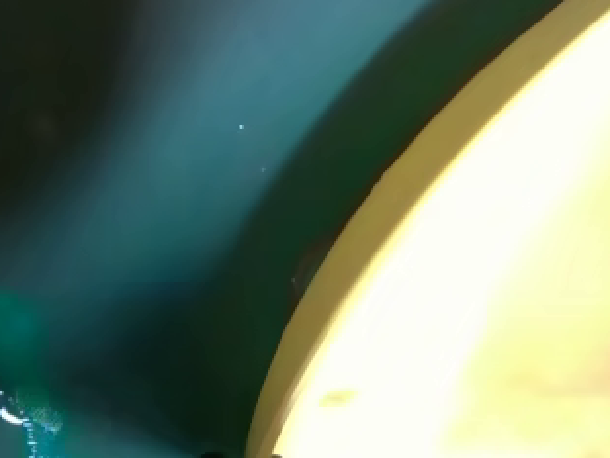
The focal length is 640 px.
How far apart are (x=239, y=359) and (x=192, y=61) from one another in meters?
0.042

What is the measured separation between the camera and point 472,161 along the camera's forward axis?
85 millimetres

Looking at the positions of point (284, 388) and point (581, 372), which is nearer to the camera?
point (284, 388)

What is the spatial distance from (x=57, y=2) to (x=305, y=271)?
44 millimetres

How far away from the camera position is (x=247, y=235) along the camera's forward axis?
0.080 meters

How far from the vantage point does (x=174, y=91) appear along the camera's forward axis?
0.226ft

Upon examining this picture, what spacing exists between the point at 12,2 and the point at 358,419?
0.242 feet

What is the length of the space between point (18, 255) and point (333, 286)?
40 mm

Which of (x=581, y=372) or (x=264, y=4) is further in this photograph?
(x=581, y=372)

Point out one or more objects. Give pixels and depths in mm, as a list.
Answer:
- plate (550, 280): 100 mm

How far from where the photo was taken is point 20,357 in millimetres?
77

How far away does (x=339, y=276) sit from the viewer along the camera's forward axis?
84 mm

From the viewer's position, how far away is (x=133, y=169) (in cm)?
7.1

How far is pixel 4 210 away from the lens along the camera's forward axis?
0.069 metres

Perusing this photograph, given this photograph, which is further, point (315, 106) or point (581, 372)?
point (581, 372)

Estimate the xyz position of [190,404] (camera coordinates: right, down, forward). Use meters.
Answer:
(-0.017, 0.025, 0.090)

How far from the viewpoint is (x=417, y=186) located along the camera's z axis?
3.24 inches

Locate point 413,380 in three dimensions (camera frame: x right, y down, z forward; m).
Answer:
(0.016, 0.023, 0.099)
